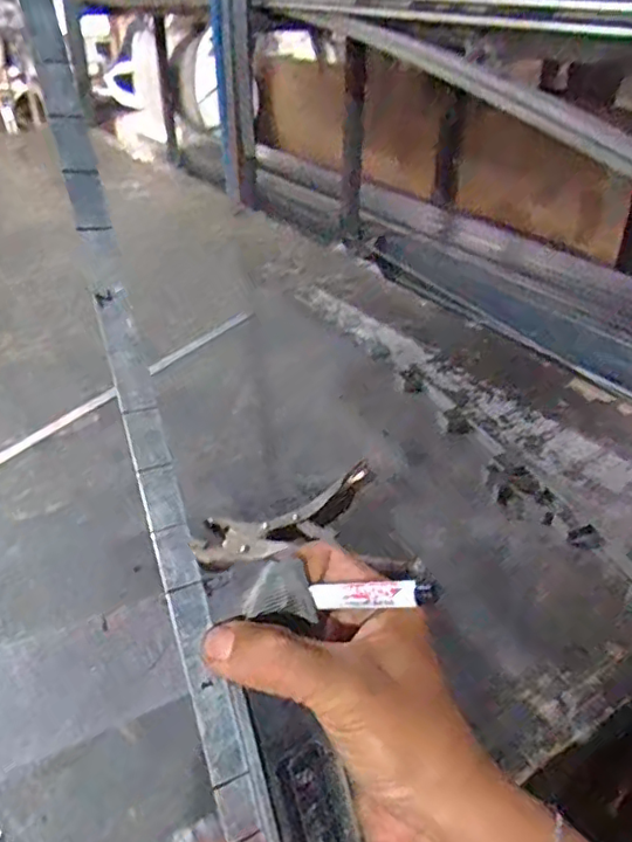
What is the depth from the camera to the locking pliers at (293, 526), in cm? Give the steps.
Edges: (192, 550), (421, 560)
True size parallel to the image plane ≈ 21.9 cm
Size in pixels = √((421 − 192)² + (560 − 550)²) = 229 px
Focal length ≈ 660 px
Distance = focal length × true size ÷ size in pixels = 660 × 21.9 ÷ 229 = 63.1 cm
